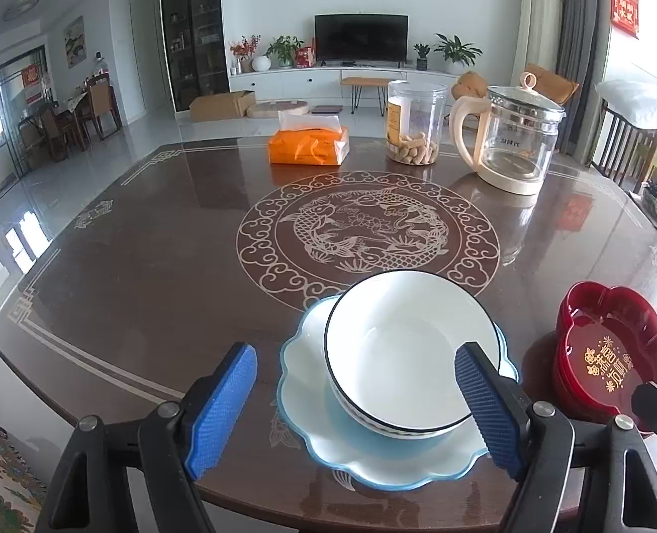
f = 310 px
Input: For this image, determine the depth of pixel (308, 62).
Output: Estimated at 97.3 inches.
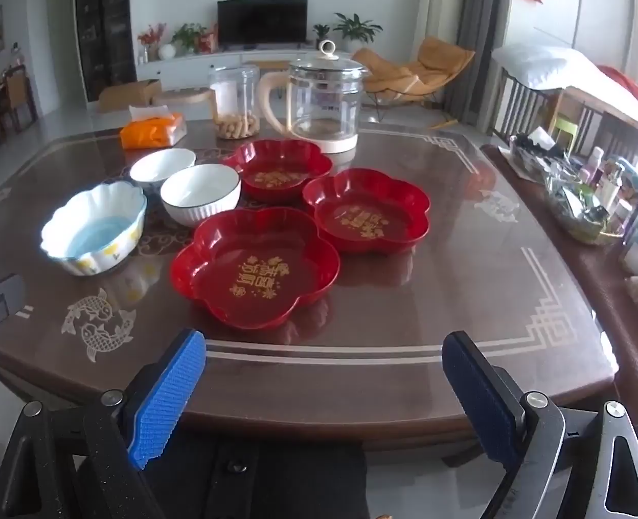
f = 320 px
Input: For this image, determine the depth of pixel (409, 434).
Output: Estimated at 9.9 inches.
